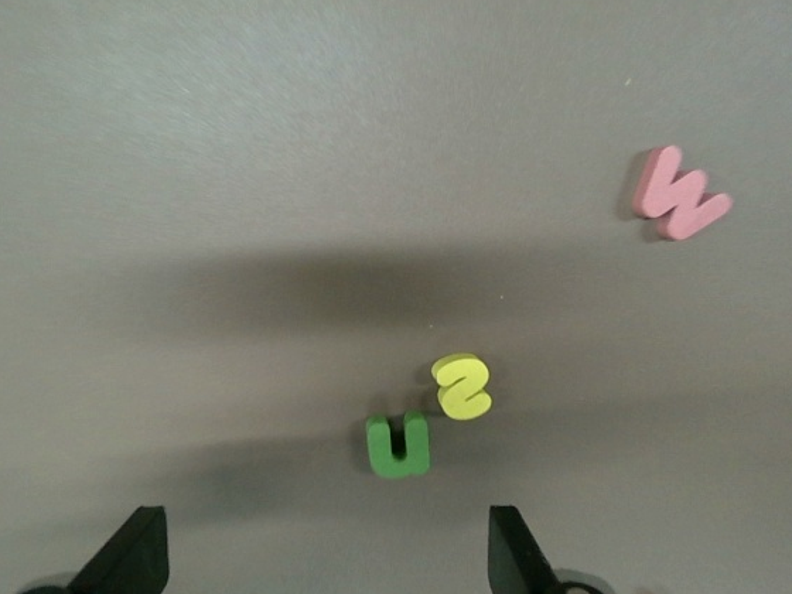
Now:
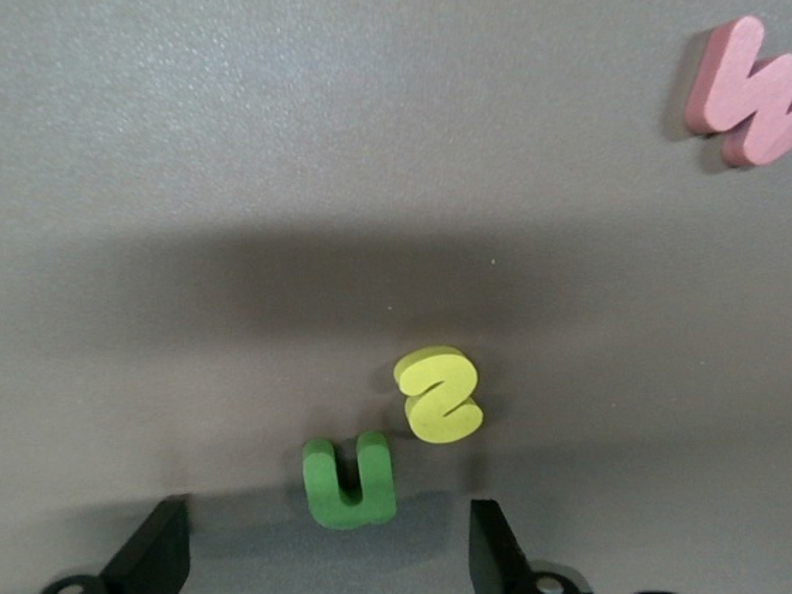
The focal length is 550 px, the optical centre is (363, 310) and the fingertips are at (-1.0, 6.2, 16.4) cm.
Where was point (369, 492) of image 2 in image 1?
[412, 452]
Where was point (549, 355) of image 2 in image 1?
[539, 360]
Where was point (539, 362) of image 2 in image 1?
[531, 366]
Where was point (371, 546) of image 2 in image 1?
[413, 490]
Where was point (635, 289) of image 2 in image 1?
[598, 317]
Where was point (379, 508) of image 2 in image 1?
[418, 464]
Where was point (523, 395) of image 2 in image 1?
[520, 387]
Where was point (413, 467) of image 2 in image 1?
[442, 435]
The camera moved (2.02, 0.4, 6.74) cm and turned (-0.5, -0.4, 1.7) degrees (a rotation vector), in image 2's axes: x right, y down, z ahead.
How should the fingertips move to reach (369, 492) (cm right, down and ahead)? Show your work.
Match in image 1: (412, 452)
Lens distortion: small
Corrected for the turn = (412, 452) rotated by (0.5, 0.4, -1.7) degrees = (420, 445)
Parallax in x = 420 - 369 = 51 px
Pixels from centre = 420 - 363 = 57 px
Depth = (focal length · move right - pixels from centre · move ahead) / parallax = (550 · 2.02 - 57 · 6.74) / 51 = (1111 - 384.18) / 51 = 726.82 / 51 = 14.3 cm
Right of the camera = (x - centre x) · depth / focal length = (369 - 363) · 14.3 / 550 = 0.2 cm
Down from the camera = (y - centre y) · depth / focal length = (492 - 310) · 14.3 / 550 = 4.7 cm
Offset = (right, down, depth) - fingertips = (0.2, 4.7, 14.3) - (-1.0, 6.2, 16.4) = (1.2, -1.5, -2.1) cm
If I closed now, would that point be between the fingertips? maybe
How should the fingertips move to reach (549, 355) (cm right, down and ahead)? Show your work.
Match in image 1: (539, 360)
Lens distortion: small
Corrected for the turn = (539, 360) rotated by (0.5, 0.4, -1.7) degrees = (544, 350)
Parallax in x = 544 - 549 = -5 px, too small to triangulate
Depth ≈ 14.7 cm
Right of the camera = (x - centre x) · depth / focal length = (549 - 363) · 14.7 / 550 = 5.0 cm
Down from the camera = (y - centre y) · depth / focal length = (355 - 310) · 14.7 / 550 = 1.2 cm
Offset = (right, down, depth) - fingertips = (5.0, 1.2, 14.7) - (-1.0, 6.2, 16.4) = (6.0, -5.0, -1.7) cm
If I closed now, would that point be between the fingertips? no
